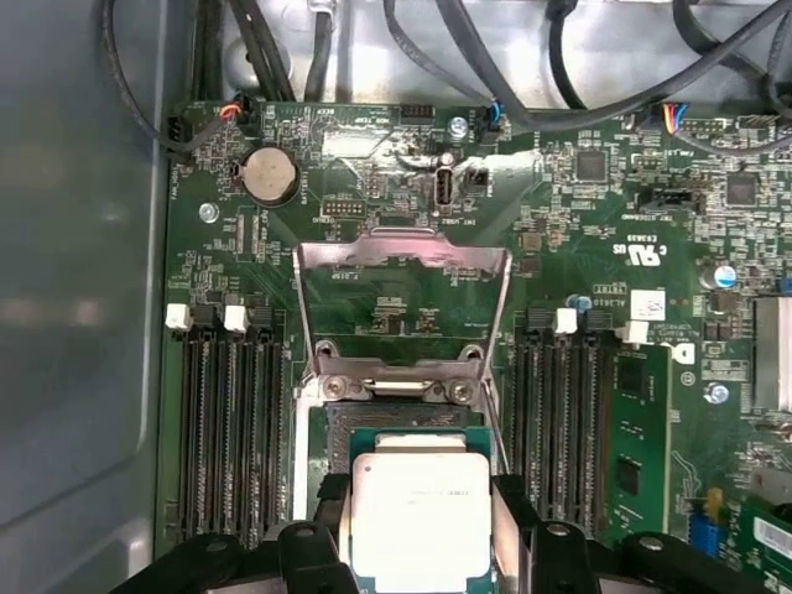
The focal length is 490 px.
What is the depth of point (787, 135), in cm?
18.0
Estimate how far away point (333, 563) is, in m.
0.095
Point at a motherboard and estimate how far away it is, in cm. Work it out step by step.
Pixel: (600, 266)
Opposite edges: (167, 326), (783, 356)
Size in pixels = √((783 - 167)² + (356 - 326)²) = 617 px
Actual size ≈ 21.8 cm
Distance from the camera = focal length · actual size / size in pixels = 490 · 21.8 / 617 = 17.3 cm
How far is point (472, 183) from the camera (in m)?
0.182
